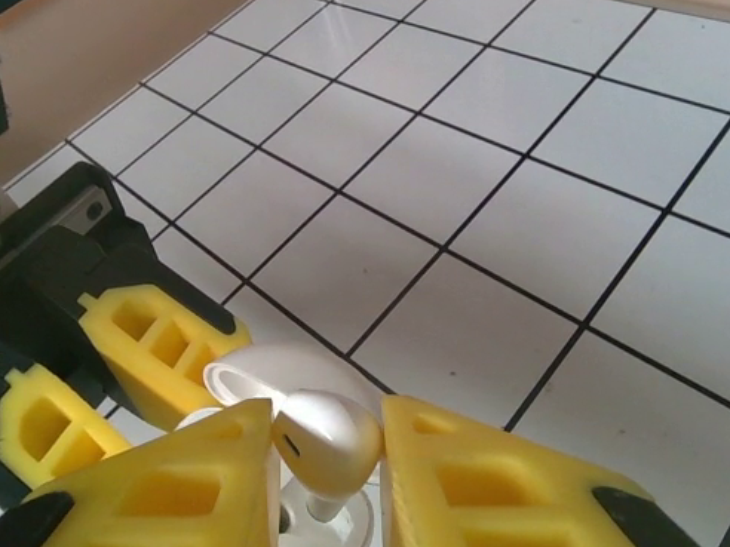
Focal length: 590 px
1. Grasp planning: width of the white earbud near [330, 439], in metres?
0.017
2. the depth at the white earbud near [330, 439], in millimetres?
84
